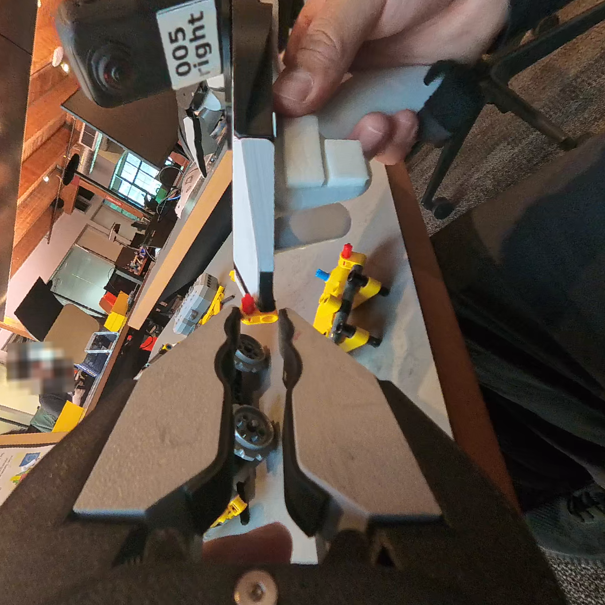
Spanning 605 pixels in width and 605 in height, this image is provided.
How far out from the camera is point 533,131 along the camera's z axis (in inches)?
46.74

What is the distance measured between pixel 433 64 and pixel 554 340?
6.95 inches

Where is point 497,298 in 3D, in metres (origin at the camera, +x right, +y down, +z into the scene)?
(0.142, 0.001, 0.287)

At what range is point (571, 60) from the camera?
121.8cm

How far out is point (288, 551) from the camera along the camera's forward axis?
0.095m

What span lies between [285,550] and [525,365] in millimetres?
248

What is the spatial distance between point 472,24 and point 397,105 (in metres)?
0.046

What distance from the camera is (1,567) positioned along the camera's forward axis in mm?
46

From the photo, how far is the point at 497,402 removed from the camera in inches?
16.75

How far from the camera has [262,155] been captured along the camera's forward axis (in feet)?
0.468

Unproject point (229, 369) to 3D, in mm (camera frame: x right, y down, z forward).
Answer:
(-23, 21, 105)

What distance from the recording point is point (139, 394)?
0.084 m

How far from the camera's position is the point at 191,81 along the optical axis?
8.59 inches

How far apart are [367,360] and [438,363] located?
0.043m

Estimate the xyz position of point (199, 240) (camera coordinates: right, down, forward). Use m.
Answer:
(-0.220, -0.124, 0.748)

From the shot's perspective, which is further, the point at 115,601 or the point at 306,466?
the point at 306,466

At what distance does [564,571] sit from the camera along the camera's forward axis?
0.618 m

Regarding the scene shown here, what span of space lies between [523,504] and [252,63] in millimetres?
730

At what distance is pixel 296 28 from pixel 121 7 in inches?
3.24
